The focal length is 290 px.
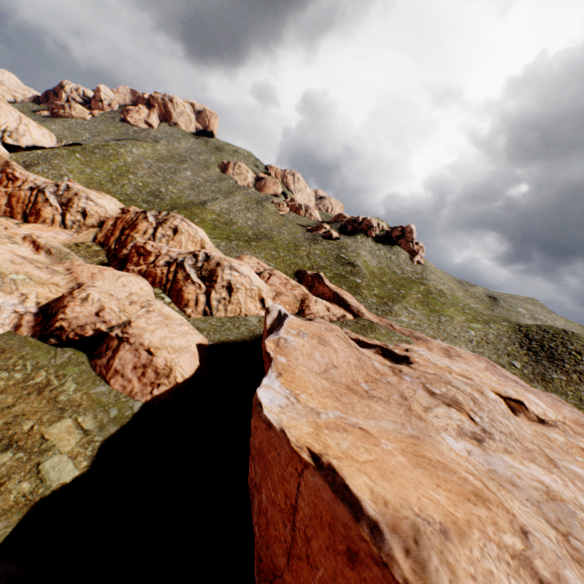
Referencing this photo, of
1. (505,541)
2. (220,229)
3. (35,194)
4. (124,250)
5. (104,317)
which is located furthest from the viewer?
(220,229)

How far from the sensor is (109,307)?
2497cm

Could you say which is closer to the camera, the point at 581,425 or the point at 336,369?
the point at 336,369

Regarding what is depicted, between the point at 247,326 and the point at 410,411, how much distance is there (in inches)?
820

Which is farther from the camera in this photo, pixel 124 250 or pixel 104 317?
pixel 124 250

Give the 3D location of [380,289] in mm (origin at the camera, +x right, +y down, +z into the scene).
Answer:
(16586, -425, 54438)

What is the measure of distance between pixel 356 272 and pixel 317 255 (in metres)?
10.0

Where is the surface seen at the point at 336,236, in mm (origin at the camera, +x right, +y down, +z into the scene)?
(11377, -14192, 75062)

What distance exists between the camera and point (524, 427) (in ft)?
72.7

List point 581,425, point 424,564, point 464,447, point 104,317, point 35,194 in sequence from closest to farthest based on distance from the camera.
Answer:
point 424,564, point 464,447, point 104,317, point 581,425, point 35,194

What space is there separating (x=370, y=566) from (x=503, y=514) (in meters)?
5.96

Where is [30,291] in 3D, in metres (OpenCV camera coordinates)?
(-22.97, -0.04, 25.66)

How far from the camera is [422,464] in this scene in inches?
444

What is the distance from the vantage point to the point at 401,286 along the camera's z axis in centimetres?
5841

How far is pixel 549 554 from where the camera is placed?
893 centimetres

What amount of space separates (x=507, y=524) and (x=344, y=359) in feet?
42.6

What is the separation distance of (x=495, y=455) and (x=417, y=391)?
17.5 feet

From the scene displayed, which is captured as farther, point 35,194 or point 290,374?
point 35,194

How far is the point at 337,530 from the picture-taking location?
792 cm

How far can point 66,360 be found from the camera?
22500 mm

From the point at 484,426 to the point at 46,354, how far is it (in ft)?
102

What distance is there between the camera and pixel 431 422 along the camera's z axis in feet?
54.5

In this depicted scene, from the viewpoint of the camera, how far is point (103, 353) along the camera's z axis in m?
23.3
